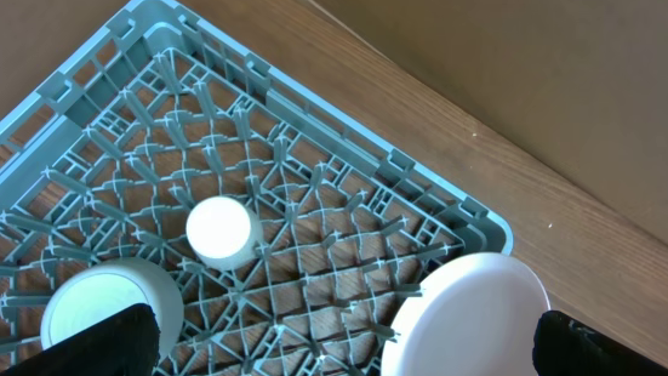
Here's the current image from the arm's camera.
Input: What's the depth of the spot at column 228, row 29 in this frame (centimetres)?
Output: Approximately 55.7 centimetres.
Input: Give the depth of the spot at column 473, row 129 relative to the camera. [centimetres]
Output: 56.9 centimetres, roughly.
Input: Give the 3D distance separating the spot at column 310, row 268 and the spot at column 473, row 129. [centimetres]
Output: Straight line: 31.0 centimetres.
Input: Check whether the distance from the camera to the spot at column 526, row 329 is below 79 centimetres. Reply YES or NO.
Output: YES
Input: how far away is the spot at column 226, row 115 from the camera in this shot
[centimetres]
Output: 50.1 centimetres, roughly.
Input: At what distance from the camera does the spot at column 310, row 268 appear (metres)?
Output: The camera is 0.472 metres from the spot at column 310, row 268.
